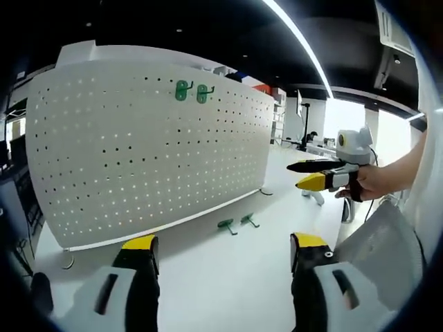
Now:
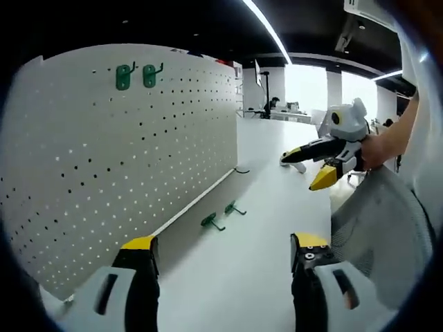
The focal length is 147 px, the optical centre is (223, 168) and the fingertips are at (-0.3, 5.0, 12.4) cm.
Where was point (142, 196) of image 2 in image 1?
[165, 190]
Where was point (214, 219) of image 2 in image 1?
[230, 224]
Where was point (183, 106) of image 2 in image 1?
[225, 124]
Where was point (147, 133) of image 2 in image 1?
[191, 140]
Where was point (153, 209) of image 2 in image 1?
[171, 204]
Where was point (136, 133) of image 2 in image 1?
[182, 137]
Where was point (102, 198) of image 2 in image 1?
[130, 180]
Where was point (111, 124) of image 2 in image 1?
[161, 125]
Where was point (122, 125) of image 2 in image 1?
[172, 128]
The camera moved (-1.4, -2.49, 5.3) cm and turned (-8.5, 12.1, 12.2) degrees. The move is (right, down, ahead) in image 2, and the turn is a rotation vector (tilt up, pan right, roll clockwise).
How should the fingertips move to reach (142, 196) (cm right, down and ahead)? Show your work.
Same point in image 1: (165, 190)
Lens distortion: too large to triangulate
Depth by eye ≈ 24.2 cm
Right of the camera ≈ -15.2 cm
Down from the camera ≈ 5.2 cm
Offset = (right, down, depth) − fingertips = (-15.2, 5.2, 24.2) − (-0.3, 5.0, 12.4) = (-14.9, 0.2, 11.8) cm
If I closed now, would that point be between the fingertips? no
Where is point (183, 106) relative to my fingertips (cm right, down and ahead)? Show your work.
Same point in image 1: (225, 124)
Lens distortion: small
With the camera's turn undone = (225, 124) rotated by (8.5, -12.1, -12.2) degrees = (180, 102)
Disparity in y = 102 − 106 = -4 px, too small to triangulate
Depth by eye ≈ 28.4 cm
Right of the camera ≈ -8.4 cm
Down from the camera ≈ -13.2 cm
Offset = (right, down, depth) − fingertips = (-8.4, -13.2, 28.4) − (-0.3, 5.0, 12.4) = (-8.1, -18.2, 16.0) cm
If I closed now, would that point be between the fingertips? no
